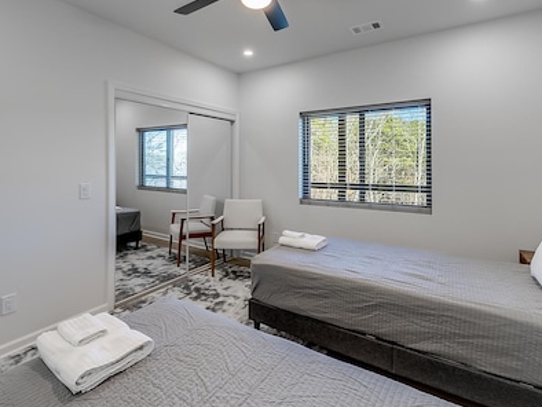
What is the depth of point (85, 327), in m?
1.337
